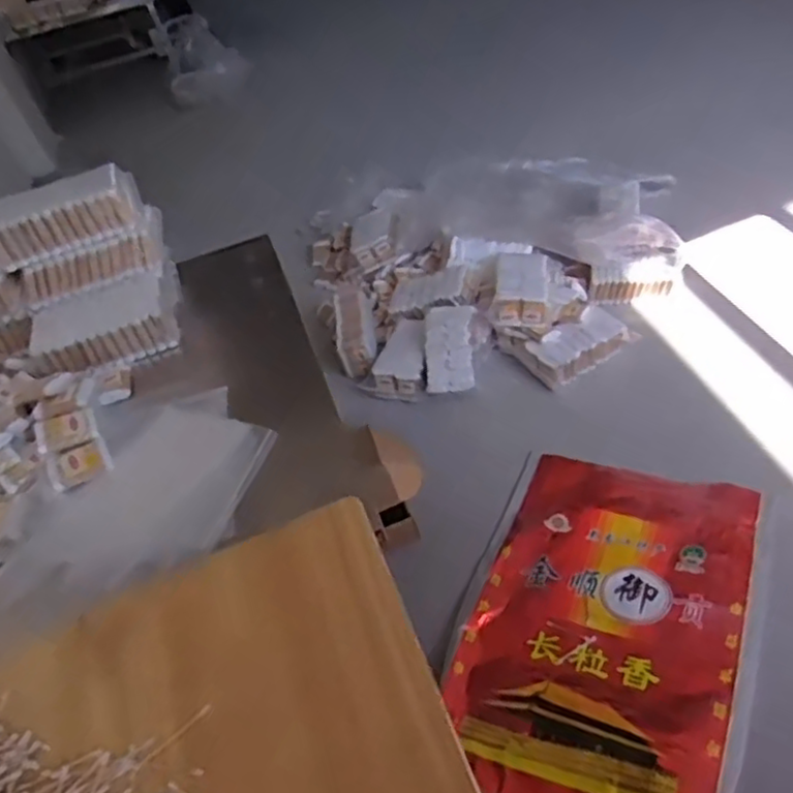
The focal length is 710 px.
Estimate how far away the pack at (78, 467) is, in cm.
92.8
